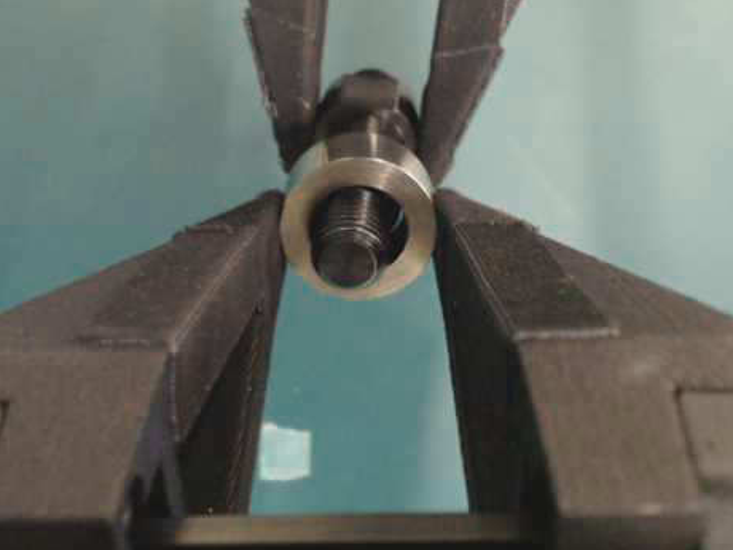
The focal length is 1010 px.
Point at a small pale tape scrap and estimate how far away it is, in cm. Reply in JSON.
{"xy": [281, 451], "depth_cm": 24.5}
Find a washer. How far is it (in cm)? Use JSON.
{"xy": [421, 223], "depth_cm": 16.1}
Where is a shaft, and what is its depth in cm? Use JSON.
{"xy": [351, 238], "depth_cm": 15.6}
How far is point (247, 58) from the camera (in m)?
0.31
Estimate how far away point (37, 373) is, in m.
0.08
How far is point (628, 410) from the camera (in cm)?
7.5
